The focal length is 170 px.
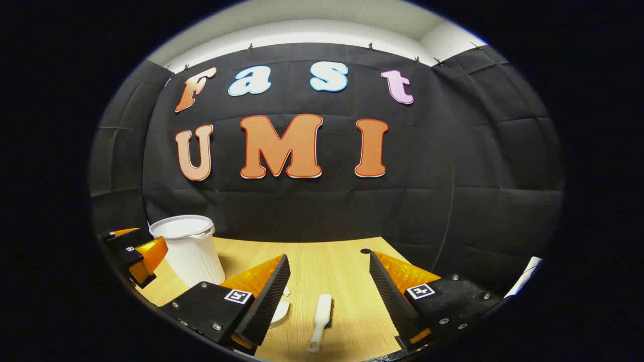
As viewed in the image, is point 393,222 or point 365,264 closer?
point 365,264

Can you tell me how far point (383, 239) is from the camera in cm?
75.2

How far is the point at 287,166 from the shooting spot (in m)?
0.64

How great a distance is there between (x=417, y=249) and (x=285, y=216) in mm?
772

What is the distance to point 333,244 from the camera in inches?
28.59

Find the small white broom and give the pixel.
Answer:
(321, 319)

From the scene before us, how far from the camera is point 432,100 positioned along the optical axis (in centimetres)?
69.8

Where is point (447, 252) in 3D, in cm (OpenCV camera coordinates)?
(78.8, 48.2, 69.7)

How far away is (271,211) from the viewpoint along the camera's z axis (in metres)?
0.68

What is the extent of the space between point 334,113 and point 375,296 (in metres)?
0.79

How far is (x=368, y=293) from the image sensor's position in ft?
1.20

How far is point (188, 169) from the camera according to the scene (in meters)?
0.57

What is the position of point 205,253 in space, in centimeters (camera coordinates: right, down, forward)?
(-31.1, 20.6, 30.4)

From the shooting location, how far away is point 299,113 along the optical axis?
2.009ft

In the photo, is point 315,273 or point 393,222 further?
point 393,222

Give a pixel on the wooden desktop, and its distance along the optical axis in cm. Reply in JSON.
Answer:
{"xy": [347, 272], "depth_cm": 49.5}

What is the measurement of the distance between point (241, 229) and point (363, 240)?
1.976 feet

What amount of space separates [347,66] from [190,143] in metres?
0.91
